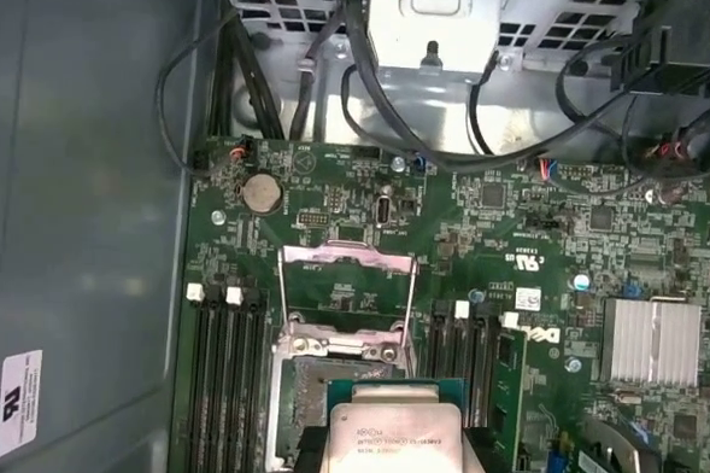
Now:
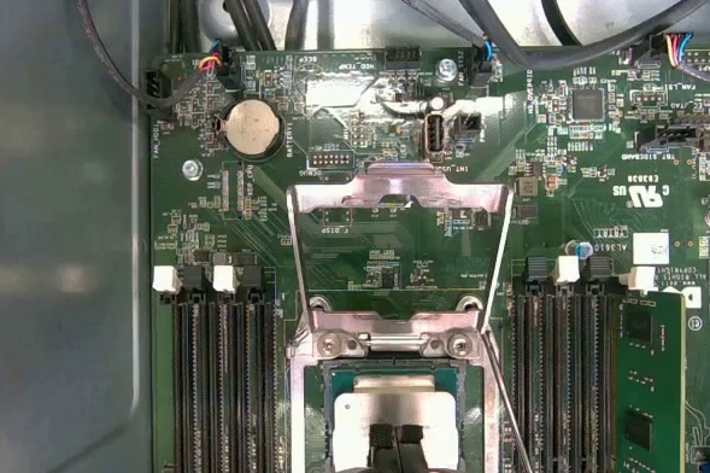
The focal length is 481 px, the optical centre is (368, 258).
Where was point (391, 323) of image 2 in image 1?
[343, 335]
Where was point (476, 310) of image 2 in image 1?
[401, 331]
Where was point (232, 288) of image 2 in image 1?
[238, 302]
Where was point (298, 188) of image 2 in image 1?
[285, 248]
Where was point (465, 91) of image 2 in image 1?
[410, 179]
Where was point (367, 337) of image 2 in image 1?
[326, 342]
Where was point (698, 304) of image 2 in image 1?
[557, 340]
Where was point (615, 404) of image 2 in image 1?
[490, 402]
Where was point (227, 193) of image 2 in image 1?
[240, 235]
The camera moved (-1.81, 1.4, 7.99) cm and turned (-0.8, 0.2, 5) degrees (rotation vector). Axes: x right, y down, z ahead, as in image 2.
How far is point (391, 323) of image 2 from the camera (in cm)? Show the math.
Match in image 1: (343, 335)
Lens distortion: small
Corrected for the turn = (343, 335) rotated by (0.8, -0.2, -5) degrees = (348, 330)
Parallax in x = 348 - 391 = -43 px
Pixels from centre = 348 - 368 = -20 px
Depth = (focal length · move right - pixels from centre · move ahead) / parallax = (481 · (-1.81) - (-20) · 7.99) / (-43) = (-870.61 - (-159.8)) / (-43) = -710.81 / (-43) = 16.5 cm
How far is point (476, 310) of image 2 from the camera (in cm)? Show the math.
Match in image 1: (401, 331)
Lens distortion: small
Corrected for the turn = (401, 331) rotated by (0.8, -0.2, -5) degrees = (405, 321)
Parallax in x = 405 - 476 = -71 px
Pixels from centre = 405 - 368 = 37 px
Depth = (focal length · move right - pixels from centre · move ahead) / parallax = (481 · (-1.81) - 37 · 7.99) / (-71) = (-870.61 - 295.63) / (-71) = -1166.24 / (-71) = 16.4 cm
